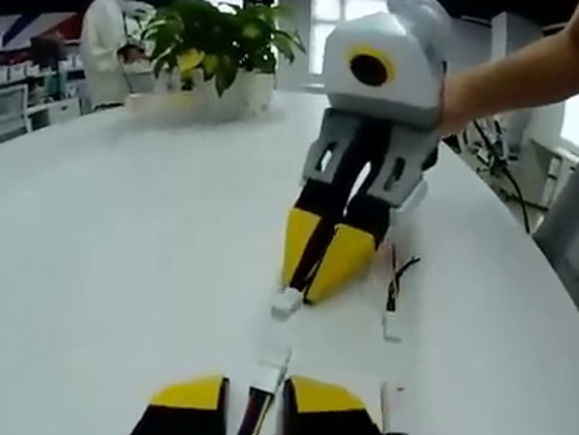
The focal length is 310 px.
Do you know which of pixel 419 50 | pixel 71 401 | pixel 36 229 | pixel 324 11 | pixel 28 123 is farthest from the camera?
pixel 324 11

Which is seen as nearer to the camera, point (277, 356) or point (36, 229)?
point (277, 356)

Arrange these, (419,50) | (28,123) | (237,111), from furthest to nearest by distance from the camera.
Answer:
1. (28,123)
2. (237,111)
3. (419,50)

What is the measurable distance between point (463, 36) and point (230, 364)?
19.335 ft

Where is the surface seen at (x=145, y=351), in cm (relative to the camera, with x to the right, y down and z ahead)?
(-6.8, 6.4, 12.7)

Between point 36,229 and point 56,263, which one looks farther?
point 36,229

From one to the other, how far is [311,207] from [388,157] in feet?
0.189

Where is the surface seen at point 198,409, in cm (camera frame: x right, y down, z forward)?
(-2.7, 5.9, 7.9)

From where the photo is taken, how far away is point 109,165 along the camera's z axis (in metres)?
0.371

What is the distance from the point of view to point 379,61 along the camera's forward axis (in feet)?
0.481

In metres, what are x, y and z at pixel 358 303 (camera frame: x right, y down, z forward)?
(0.041, 0.049, 0.174)

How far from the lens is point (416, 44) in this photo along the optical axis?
0.440ft

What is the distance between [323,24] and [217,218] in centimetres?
562.6

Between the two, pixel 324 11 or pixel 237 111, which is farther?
pixel 324 11

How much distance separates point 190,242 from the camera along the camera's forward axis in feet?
0.715

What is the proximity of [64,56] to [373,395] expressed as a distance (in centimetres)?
490.1

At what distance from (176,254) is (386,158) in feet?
0.498

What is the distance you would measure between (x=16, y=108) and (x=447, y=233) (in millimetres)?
3267

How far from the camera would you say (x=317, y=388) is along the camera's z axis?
0.095 metres

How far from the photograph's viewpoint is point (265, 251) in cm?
21.6

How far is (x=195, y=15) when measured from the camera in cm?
54.9

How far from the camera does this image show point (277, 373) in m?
0.120

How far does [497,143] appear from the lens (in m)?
3.043
